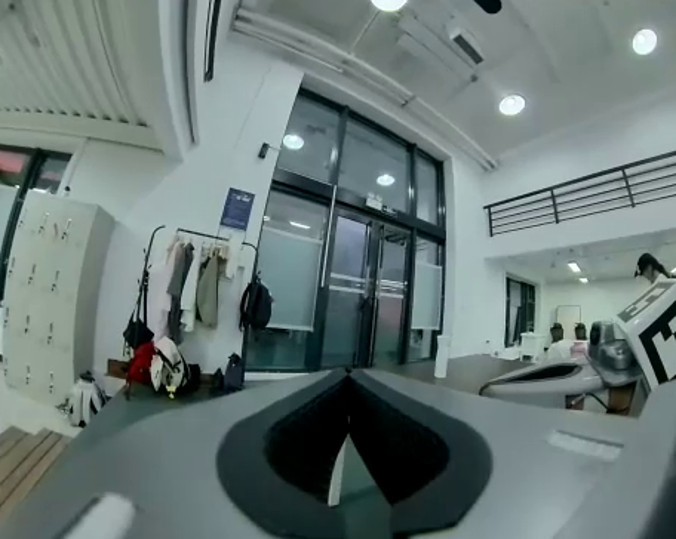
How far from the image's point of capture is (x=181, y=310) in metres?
1.802

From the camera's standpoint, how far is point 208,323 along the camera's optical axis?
5.713ft

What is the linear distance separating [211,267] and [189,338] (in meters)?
0.854

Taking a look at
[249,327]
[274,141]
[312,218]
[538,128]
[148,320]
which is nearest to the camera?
[148,320]

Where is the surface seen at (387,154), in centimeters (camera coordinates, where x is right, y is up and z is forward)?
(99.7, 235.1, 418.0)

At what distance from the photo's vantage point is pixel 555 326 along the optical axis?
551.6cm

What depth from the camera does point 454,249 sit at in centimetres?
434.5

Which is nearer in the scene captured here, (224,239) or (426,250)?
(224,239)

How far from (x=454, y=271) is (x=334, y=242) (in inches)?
104.26

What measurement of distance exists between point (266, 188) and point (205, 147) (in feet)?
2.980

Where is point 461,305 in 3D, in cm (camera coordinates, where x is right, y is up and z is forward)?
(254.9, -76.8, 422.1)

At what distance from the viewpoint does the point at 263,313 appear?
2.118m

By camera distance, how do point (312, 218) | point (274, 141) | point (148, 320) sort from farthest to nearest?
point (312, 218), point (274, 141), point (148, 320)

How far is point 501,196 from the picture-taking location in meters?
4.797

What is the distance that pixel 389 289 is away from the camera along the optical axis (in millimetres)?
3808

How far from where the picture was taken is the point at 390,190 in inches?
161.32

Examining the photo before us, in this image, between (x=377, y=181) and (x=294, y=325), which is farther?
(x=377, y=181)

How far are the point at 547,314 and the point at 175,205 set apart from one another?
1137.7cm

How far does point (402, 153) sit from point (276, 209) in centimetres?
316.1

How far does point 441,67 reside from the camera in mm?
3119

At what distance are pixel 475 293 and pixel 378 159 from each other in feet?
11.822

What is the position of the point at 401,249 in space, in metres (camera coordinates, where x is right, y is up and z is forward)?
(1.166, 0.371, 4.033)

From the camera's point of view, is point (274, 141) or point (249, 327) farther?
point (274, 141)
